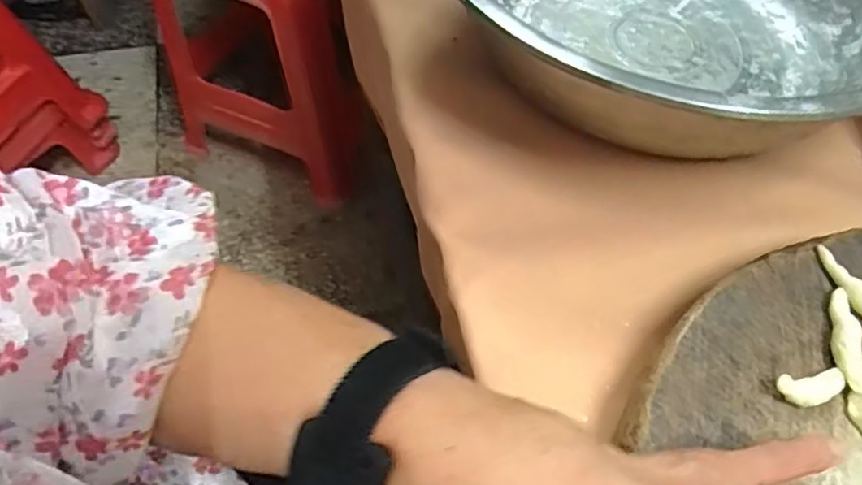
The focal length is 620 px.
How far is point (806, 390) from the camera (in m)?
0.271
